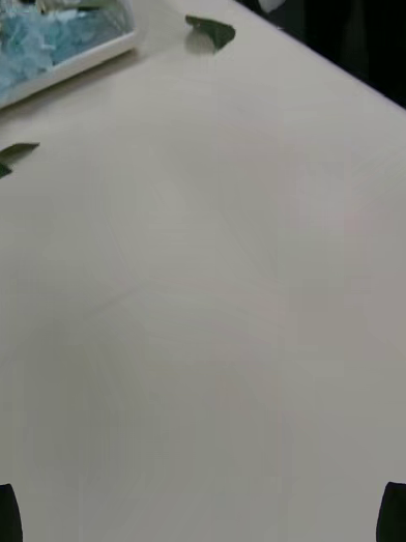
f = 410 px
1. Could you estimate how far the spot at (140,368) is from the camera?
0.390m.
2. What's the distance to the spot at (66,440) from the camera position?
0.360m.
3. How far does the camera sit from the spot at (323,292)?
0.403m.
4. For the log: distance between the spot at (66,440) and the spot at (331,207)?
0.366m.
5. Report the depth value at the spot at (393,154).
0.492m.
